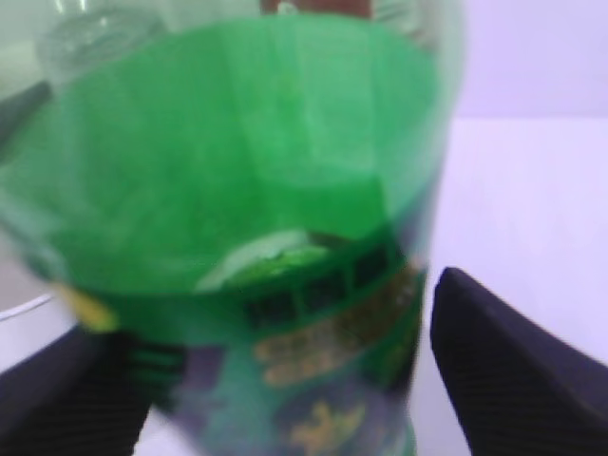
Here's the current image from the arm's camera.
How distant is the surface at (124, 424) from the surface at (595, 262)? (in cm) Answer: A string stretched from the surface at (595, 262) to the surface at (124, 424) would measure 22.6 cm.
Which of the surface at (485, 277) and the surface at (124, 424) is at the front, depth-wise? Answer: Checking the surface at (485, 277) against the surface at (124, 424), the one with less depth is the surface at (124, 424).
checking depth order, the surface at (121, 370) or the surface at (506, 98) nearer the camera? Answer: Between the surface at (121, 370) and the surface at (506, 98), the lens is nearest to the surface at (121, 370).
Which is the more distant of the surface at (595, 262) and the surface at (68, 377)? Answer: From the camera's viewpoint, the farther of the surface at (595, 262) and the surface at (68, 377) is the surface at (595, 262).
